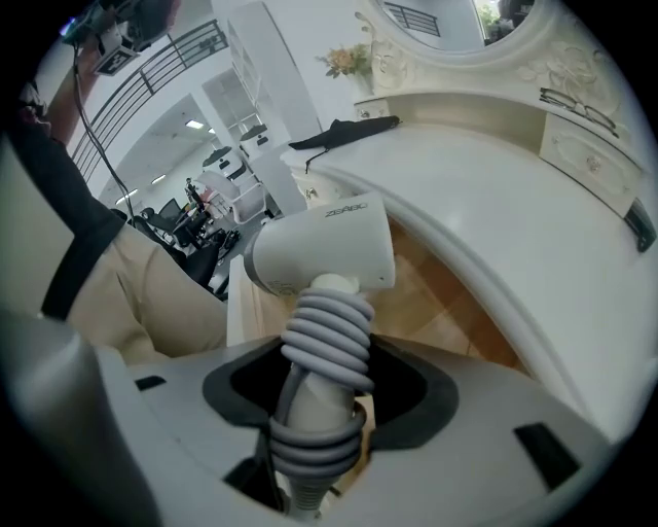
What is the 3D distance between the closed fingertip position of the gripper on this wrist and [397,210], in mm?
121

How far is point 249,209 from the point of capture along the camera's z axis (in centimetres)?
120.5

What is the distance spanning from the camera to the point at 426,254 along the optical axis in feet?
0.74

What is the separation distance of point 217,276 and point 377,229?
6.450 feet

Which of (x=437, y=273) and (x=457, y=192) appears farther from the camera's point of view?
(x=437, y=273)

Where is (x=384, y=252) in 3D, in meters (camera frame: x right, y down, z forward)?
(0.029, -0.004, 0.080)

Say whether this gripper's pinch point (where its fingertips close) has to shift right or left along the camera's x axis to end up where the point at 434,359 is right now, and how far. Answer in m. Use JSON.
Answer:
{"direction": "right", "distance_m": 0.051}

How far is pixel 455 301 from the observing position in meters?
0.17

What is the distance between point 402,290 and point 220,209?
3.70 metres

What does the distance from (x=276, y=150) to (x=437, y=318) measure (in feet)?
4.21

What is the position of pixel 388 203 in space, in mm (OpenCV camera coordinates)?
(56, -54, 137)

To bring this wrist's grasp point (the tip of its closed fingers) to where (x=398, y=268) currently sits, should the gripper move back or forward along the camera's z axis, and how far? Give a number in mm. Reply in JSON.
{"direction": "forward", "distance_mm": 125}

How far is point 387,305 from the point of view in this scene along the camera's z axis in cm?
20.3

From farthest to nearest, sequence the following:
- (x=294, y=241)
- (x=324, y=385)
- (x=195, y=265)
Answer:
1. (x=195, y=265)
2. (x=294, y=241)
3. (x=324, y=385)

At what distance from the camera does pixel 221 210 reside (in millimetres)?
2814

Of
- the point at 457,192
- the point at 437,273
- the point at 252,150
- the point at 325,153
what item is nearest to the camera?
the point at 457,192

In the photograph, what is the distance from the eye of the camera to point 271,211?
5.146 ft

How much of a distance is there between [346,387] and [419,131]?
0.43 m

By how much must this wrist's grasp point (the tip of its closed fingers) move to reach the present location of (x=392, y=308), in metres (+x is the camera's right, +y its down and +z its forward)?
(0.093, 0.012, 0.091)

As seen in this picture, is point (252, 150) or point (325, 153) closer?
point (325, 153)

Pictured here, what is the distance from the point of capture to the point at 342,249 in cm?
8.4

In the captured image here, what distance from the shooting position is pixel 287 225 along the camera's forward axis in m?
0.09

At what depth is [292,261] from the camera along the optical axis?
0.09 metres

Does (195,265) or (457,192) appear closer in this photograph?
(457,192)

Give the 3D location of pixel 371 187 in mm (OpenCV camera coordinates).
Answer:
(46, -79, 157)

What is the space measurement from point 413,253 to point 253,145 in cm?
253.2
